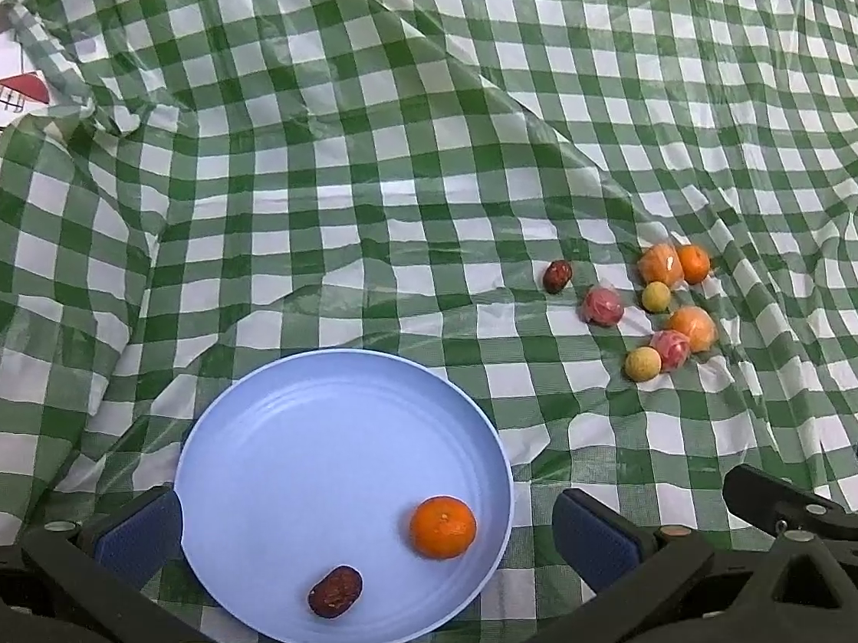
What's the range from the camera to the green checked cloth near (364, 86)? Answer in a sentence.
Measured from the camera, the green checked cloth near (364, 86) is 51.3 centimetres away.

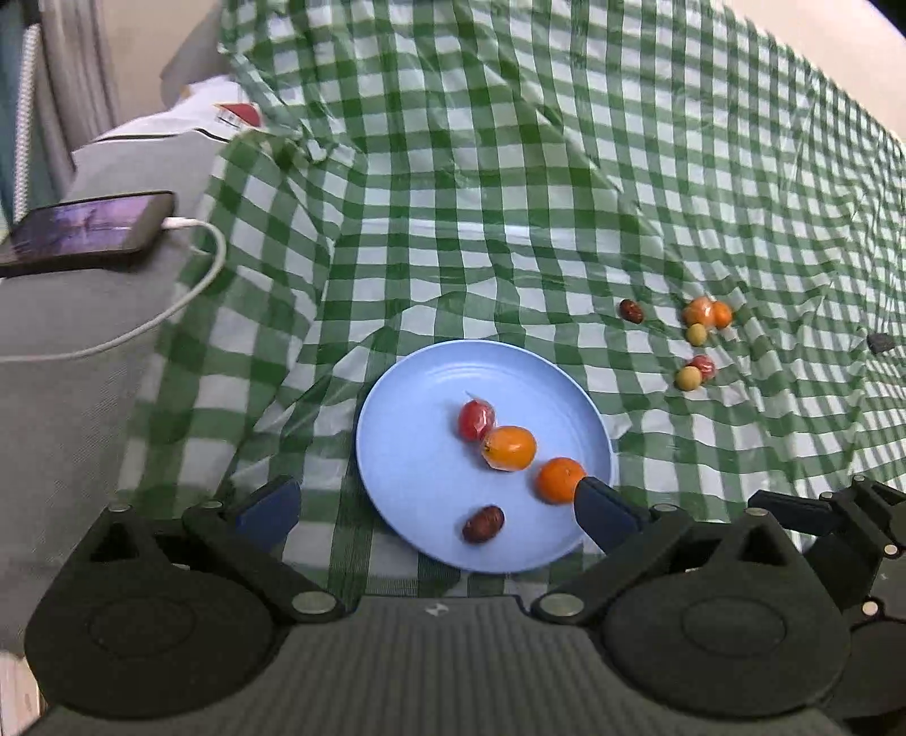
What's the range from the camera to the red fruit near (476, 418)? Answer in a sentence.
Measured from the camera, the red fruit near (476, 418) is 31.6 centimetres away.

